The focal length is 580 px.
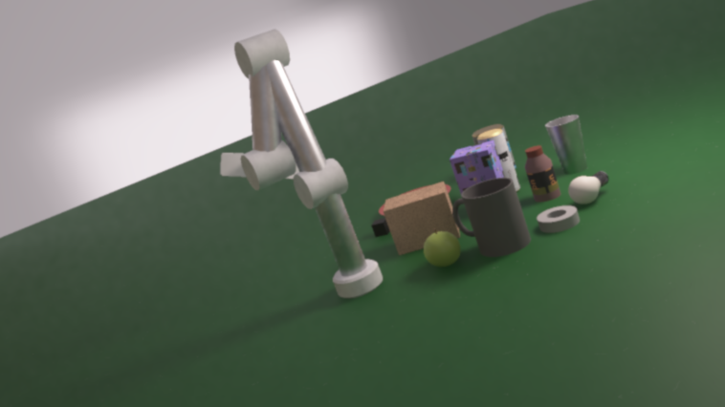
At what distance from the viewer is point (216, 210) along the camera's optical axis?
7.462 ft

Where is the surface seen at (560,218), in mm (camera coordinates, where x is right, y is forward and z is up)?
(321, 956, -24)

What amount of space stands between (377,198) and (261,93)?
27.26 inches

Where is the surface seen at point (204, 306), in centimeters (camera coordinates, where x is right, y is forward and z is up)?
(-33.6, 123.1, -21.8)

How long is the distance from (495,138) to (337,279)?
442 millimetres

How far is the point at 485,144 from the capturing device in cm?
115.5

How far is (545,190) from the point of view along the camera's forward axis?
3.606 ft

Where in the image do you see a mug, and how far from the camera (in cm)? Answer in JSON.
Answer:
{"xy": [494, 217], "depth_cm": 92.7}

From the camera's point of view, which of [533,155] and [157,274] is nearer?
[533,155]

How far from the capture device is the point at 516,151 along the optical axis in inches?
59.98

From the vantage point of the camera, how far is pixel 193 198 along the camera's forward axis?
2833mm

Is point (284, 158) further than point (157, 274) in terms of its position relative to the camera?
No

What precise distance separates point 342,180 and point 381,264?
0.706ft

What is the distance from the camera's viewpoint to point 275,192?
2189mm

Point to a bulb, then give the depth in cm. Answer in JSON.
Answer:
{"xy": [587, 187], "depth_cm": 100.1}

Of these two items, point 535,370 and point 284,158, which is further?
point 284,158

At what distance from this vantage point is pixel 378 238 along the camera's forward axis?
4.099 feet

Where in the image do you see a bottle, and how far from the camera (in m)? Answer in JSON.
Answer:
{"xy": [540, 175], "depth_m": 1.092}

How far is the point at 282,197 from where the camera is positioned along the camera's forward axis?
2054 mm

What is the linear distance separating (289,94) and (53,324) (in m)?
1.04
